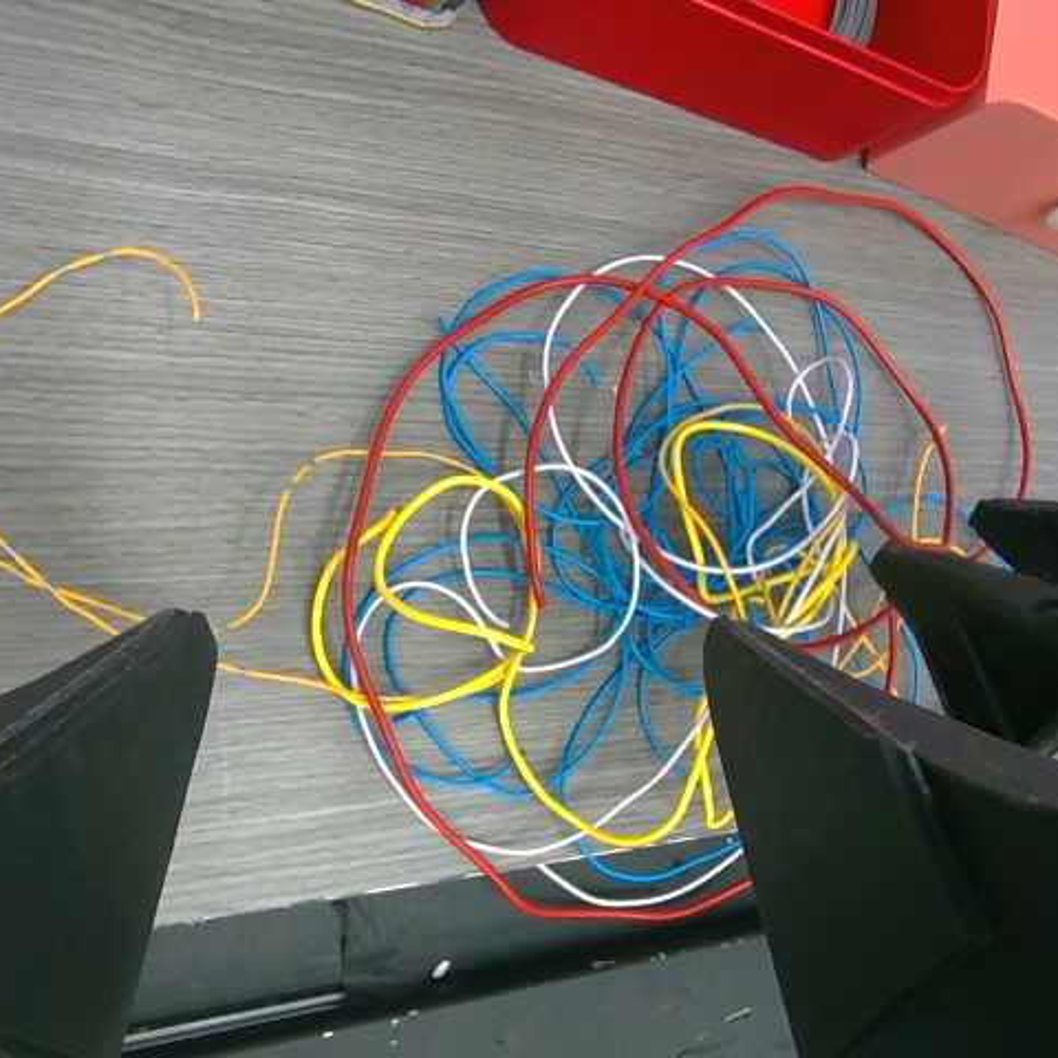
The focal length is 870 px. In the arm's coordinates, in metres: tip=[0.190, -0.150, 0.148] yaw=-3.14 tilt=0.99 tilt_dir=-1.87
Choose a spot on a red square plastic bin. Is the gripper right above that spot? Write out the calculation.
Red square plastic bin: at (761, 67)
Going straight down, the gripper lands at: (286, 610)
Error right in the picture ≈ 0.153 m
Error up in the picture ≈ 0.188 m
Picture right, in the arm's axes = (cos(yaw), sin(yaw)) = (cos(-3.14), sin(-3.14)) = (-1.000, -0.002)
Picture up, in the arm's axes = (-sin(yaw), cos(yaw)) = (0.002, -1.000)
Move = error right × picture right + error up × picture up = 0.153 × (-1.000, -0.002) + 0.188 × (0.002, -1.000) = (-0.153, -0.188) m
Goal = tip + move = (0.190, -0.150) + (-0.153, -0.188) = (0.037, -0.338) m
Length of the move = √((-0.153)² + (-0.188)²) = 0.242 m
Lined up (within 0.02 m)? 0.242 ≥ 0.02, so no
